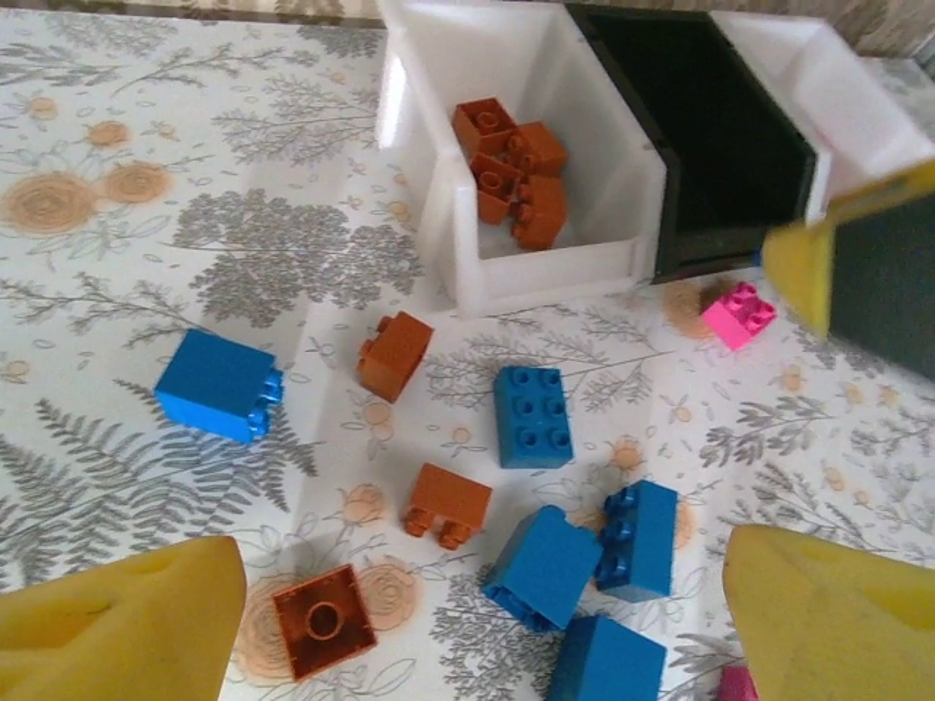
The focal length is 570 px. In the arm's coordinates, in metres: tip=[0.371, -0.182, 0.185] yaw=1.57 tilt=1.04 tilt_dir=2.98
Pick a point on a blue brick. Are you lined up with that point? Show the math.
Blue brick: pixel (533, 431)
Where the gripper would land if it went straight down: (378, 642)
Error right in the picture: about 0.065 m
Error up in the picture: about 0.091 m
Picture right, in the arm's axes = (cos(yaw), sin(yaw)) = (cos(1.57), sin(1.57)) = (0.001, 1.000)
Picture up, in the arm's axes = (-sin(yaw), cos(yaw)) = (-1.000, 0.001)
Move = error right * picture right + error up * picture up = 0.065 * (0.001, 1.000) + 0.091 * (-1.000, 0.001) = (-0.091, 0.065) m
Target = tip + move = (0.371, -0.182) + (-0.091, 0.065) = (0.280, -0.117) m
Distance to move = sqrt((-0.091)^2 + 0.065^2) = 0.112 m
Lined up (within 0.02 m)? 0.112 >= 0.02, so no
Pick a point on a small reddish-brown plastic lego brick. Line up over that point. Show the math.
Small reddish-brown plastic lego brick: pixel (323, 617)
Where the gripper would land if it went straight down: (378, 642)
Error right in the picture: about -0.021 m
Error up in the picture: about 0.009 m
Picture right, in the arm's axes = (cos(yaw), sin(yaw)) = (cos(1.57), sin(1.57)) = (0.001, 1.000)
Picture up, in the arm's axes = (-sin(yaw), cos(yaw)) = (-1.000, 0.001)
Move = error right * picture right + error up * picture up = -0.021 * (0.001, 1.000) + 0.009 * (-1.000, 0.001) = (-0.009, -0.021) m
Target = tip + move = (0.371, -0.182) + (-0.009, -0.021) = (0.362, -0.203) m
Distance to move = sqrt((-0.009)^2 + (-0.021)^2) = 0.023 m
Lined up to begin with (within 0.02 m)? 0.023 >= 0.02, so no
